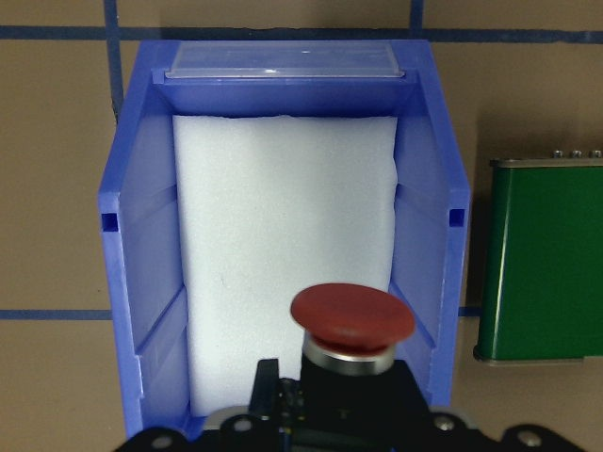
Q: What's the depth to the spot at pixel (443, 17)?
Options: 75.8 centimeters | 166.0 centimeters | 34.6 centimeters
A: 34.6 centimeters
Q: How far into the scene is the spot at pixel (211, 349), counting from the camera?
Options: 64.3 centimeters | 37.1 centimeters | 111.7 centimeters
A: 37.1 centimeters
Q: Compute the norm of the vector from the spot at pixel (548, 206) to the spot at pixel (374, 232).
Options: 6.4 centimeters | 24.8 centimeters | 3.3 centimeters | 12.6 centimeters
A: 12.6 centimeters
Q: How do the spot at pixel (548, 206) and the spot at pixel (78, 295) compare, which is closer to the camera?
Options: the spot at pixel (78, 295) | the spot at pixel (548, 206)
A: the spot at pixel (548, 206)
